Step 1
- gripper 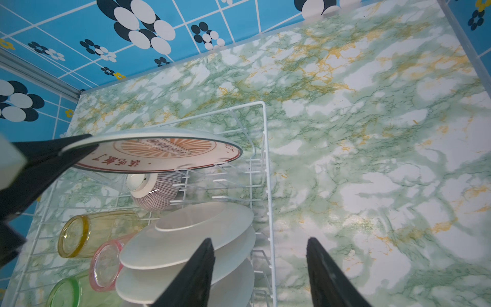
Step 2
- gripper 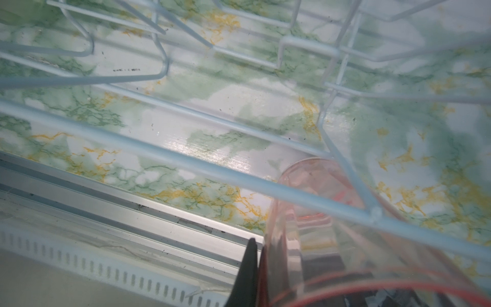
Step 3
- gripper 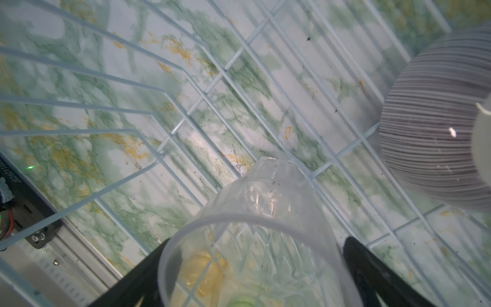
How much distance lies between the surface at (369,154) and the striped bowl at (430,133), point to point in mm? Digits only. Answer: 68
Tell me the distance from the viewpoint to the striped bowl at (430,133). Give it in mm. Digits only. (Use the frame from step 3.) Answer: 91
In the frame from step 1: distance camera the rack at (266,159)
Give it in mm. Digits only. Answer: 228
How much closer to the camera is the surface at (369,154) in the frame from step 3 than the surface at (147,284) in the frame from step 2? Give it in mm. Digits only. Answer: 56
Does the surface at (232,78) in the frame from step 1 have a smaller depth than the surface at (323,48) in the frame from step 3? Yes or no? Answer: no
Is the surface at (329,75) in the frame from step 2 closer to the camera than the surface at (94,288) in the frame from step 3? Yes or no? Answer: yes
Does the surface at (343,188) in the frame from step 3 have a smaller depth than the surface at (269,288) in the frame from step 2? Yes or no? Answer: no
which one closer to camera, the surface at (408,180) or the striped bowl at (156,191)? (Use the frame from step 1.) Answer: surface at (408,180)
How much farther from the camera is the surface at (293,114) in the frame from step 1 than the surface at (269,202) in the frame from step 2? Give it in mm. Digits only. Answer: 184
